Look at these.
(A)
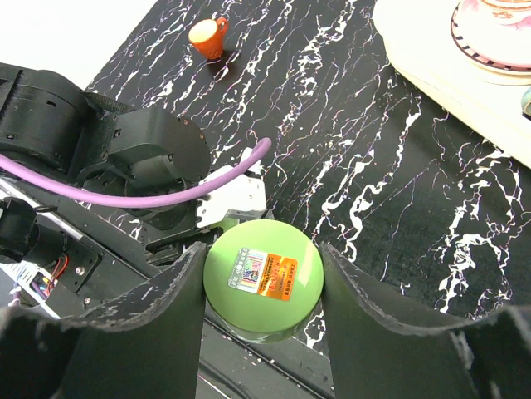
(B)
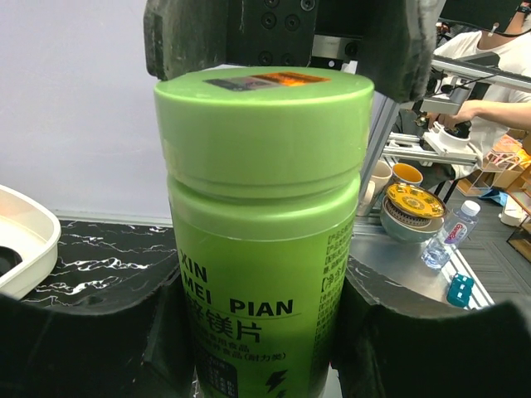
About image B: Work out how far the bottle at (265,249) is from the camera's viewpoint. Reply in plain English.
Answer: Approximately 2.8 in.
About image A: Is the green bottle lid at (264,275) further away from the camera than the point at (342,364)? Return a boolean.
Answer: true
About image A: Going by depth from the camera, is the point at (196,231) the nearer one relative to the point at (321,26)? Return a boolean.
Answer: true
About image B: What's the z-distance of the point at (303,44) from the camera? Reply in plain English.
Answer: Around 5.6 in.
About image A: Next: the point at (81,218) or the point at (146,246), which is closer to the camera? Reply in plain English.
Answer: Looks like the point at (146,246).
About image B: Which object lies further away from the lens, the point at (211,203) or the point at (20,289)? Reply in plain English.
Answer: The point at (20,289) sits farther back.
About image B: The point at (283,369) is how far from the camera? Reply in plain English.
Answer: About 3.7 in from the camera.
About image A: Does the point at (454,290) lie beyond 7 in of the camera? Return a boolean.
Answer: true
